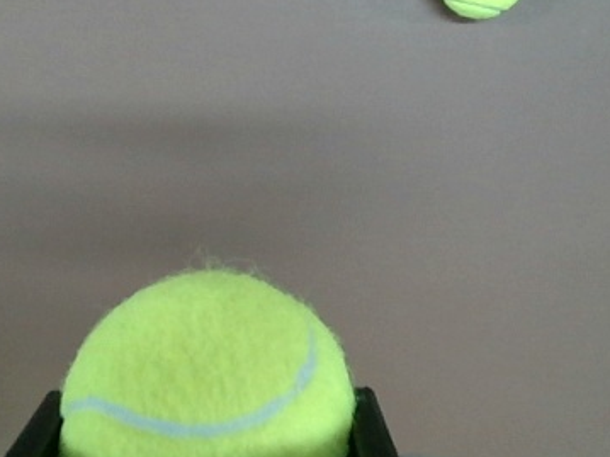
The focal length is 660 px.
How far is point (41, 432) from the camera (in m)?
0.134
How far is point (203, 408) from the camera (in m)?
0.117
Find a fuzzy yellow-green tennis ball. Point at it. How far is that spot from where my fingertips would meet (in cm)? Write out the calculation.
Where the fingertips would meet: at (210, 415), depth ~ 16.4 cm
Fuzzy yellow-green tennis ball: at (209, 394), depth ~ 11.9 cm
Forward = object depth - fingertip depth = 11.9 - 16.4 = -4.5 cm
Right of the fingertips ~ 0.3 cm
Down from the fingertips ~ -2.0 cm
Distance = sqrt(forward**2 + right**2 + down**2) = sqrt((-4.5)**2 + 0.3**2 + (-2.0)**2) = 4.9 cm
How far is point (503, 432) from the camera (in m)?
0.643
